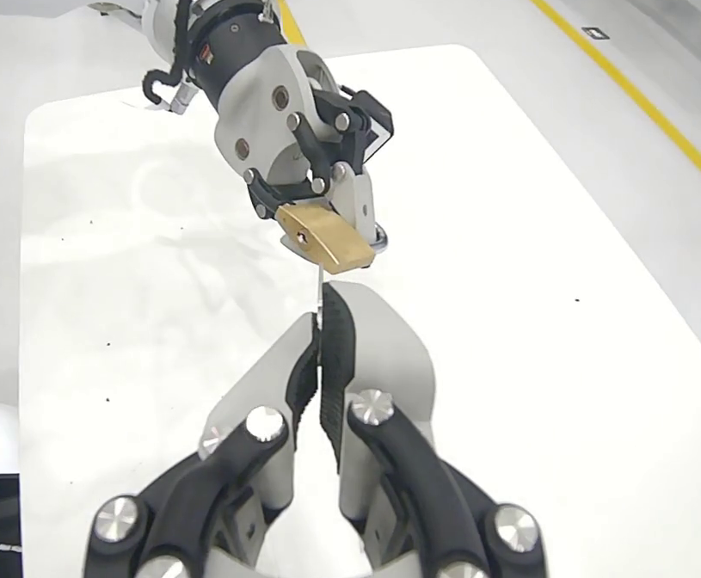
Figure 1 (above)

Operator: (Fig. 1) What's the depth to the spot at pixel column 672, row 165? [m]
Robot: about 1.91m
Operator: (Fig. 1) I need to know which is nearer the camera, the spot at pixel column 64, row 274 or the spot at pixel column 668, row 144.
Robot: the spot at pixel column 64, row 274
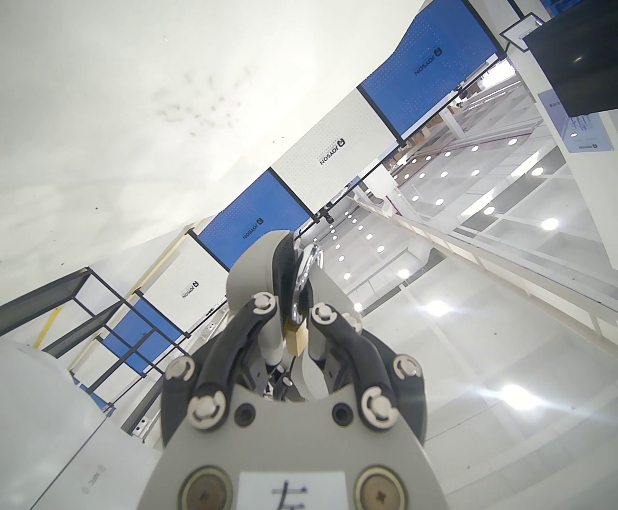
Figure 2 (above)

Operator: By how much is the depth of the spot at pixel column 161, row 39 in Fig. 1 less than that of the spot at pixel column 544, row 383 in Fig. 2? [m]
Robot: 4.88m
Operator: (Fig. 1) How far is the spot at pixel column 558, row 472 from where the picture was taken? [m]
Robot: about 0.33m
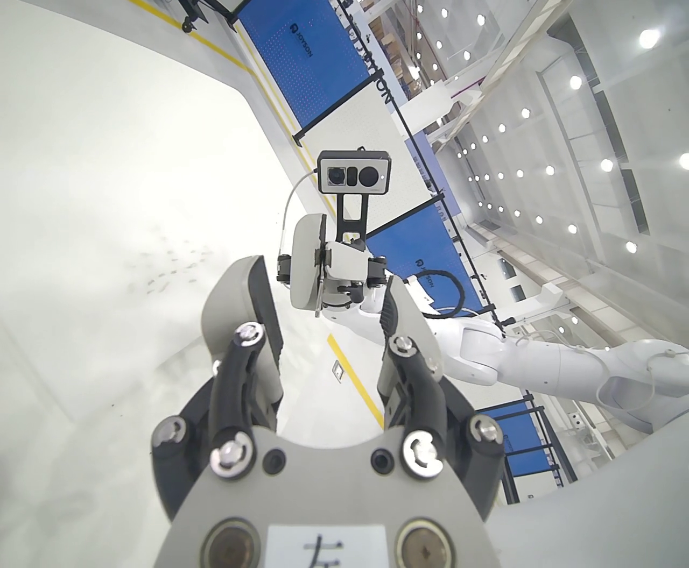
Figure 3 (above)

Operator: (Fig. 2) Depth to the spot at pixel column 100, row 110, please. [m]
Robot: about 0.12m
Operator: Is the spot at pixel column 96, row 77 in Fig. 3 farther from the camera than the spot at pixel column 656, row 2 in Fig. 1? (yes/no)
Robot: no
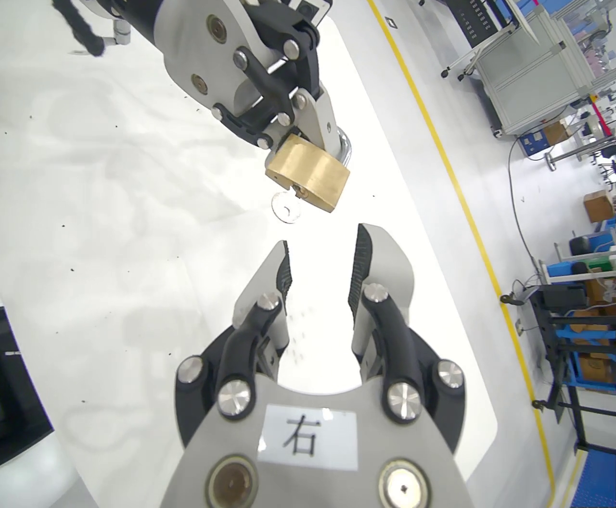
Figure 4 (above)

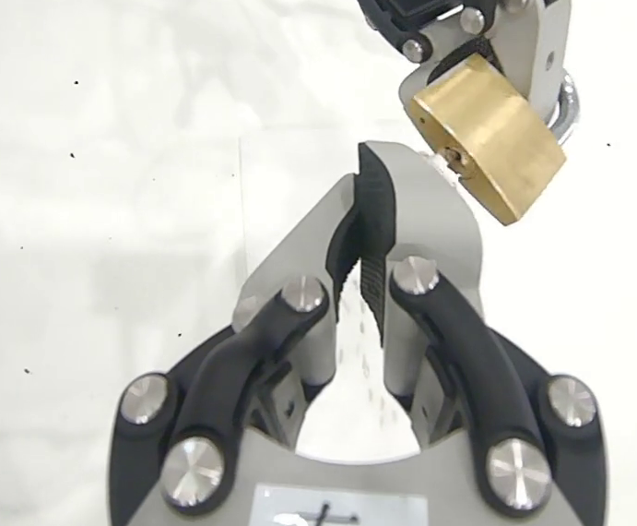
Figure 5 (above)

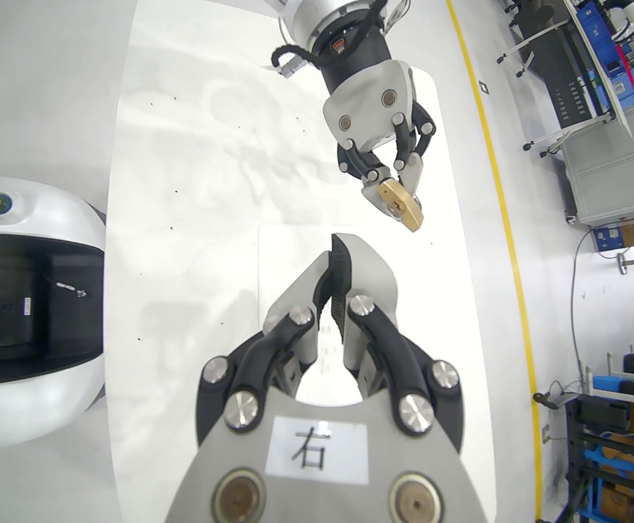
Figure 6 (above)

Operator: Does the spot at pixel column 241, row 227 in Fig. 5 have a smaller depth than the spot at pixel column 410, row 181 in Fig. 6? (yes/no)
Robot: no
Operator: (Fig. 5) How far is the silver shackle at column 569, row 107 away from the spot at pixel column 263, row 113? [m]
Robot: about 0.22m
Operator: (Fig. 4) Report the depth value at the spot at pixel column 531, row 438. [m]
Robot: about 1.73m
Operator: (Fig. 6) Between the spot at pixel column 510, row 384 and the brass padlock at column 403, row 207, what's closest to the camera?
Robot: the brass padlock at column 403, row 207
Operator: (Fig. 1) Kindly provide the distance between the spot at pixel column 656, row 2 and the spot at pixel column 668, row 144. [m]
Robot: about 1.70m
